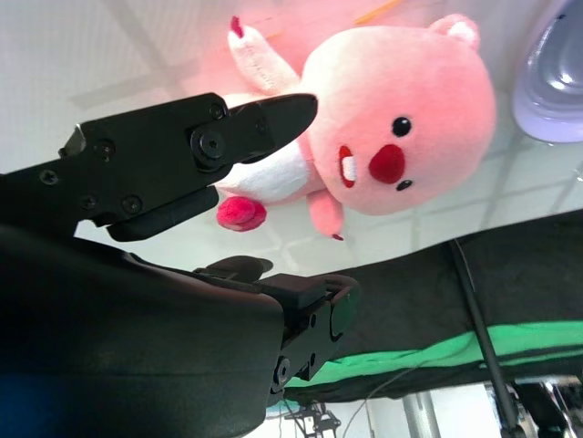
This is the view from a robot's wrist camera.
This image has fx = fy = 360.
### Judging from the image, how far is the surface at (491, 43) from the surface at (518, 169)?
17.9 cm

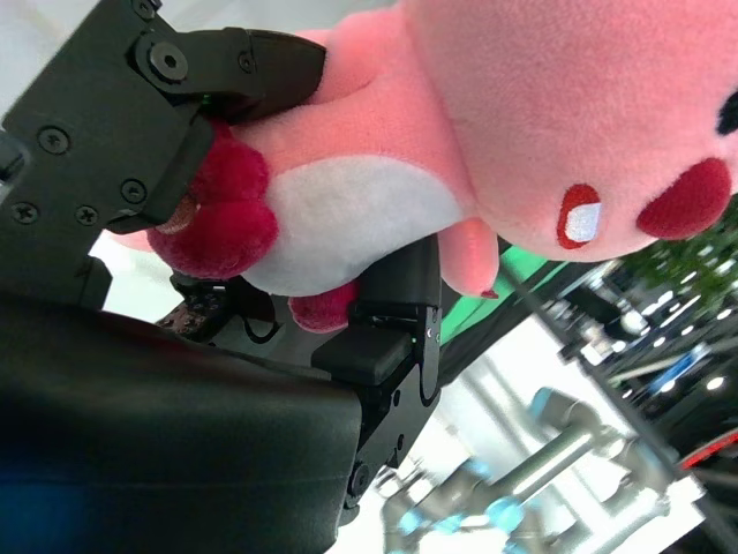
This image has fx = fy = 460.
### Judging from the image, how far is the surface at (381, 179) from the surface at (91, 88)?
5.1 cm

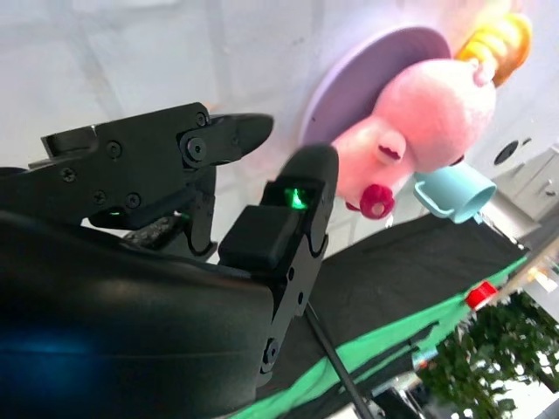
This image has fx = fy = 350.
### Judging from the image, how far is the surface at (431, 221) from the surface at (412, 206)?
41.7 cm

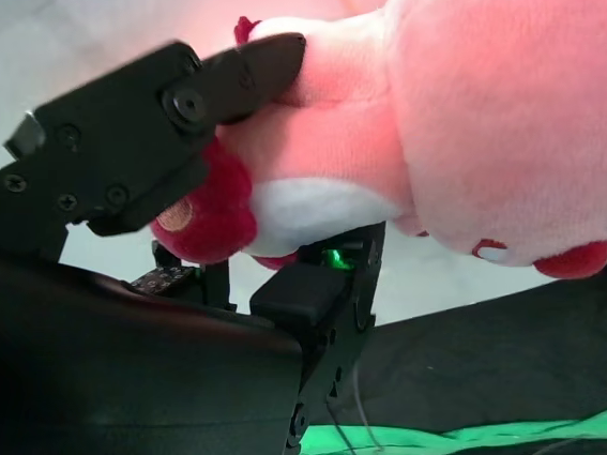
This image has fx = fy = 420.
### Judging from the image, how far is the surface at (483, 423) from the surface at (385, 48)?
59.0 cm

